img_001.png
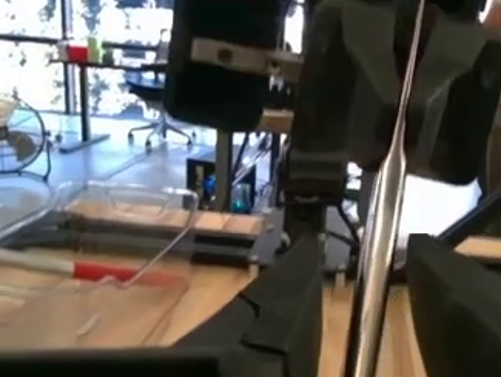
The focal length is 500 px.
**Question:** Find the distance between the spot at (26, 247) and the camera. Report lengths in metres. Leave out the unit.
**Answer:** 0.676

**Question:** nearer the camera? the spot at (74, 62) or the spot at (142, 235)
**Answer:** spot at (142, 235)

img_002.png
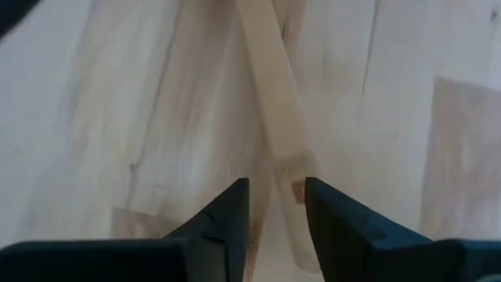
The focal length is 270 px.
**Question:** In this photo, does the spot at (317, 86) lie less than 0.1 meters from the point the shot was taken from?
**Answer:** No

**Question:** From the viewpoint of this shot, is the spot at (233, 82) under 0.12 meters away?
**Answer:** No

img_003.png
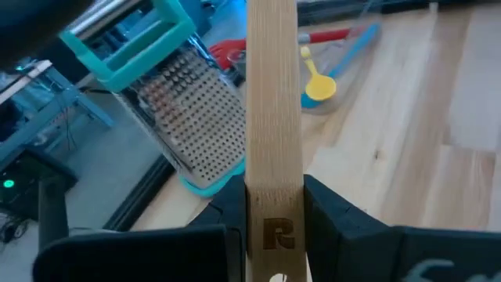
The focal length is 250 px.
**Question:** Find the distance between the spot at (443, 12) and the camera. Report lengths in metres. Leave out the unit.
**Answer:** 0.409

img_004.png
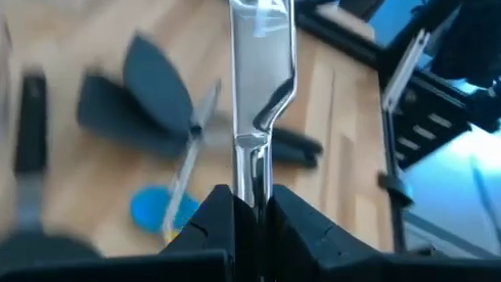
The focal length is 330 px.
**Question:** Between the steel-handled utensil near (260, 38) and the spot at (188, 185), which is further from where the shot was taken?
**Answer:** spot at (188, 185)

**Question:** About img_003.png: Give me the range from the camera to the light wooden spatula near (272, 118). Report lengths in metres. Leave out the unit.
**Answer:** 0.092

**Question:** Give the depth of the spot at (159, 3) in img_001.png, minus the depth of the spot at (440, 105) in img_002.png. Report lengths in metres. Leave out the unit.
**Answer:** 4.291

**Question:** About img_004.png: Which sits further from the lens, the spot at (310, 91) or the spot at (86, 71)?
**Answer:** spot at (310, 91)

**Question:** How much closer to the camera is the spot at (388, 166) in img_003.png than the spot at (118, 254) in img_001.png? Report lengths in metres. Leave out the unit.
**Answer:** 0.388

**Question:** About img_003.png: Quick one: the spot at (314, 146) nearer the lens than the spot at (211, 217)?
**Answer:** No

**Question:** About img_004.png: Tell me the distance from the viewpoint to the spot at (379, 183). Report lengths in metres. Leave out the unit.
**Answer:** 0.482

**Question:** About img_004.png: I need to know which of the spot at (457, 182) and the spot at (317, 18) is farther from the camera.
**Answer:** spot at (457, 182)

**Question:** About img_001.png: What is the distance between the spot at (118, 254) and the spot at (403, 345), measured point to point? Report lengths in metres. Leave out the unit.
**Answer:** 0.374

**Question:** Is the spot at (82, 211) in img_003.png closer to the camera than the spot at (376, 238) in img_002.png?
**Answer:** No

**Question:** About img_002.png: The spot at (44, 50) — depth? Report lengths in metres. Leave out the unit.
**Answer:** 0.161

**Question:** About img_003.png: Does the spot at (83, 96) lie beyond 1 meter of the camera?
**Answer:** Yes

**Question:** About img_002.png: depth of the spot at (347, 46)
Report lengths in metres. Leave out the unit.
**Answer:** 0.163

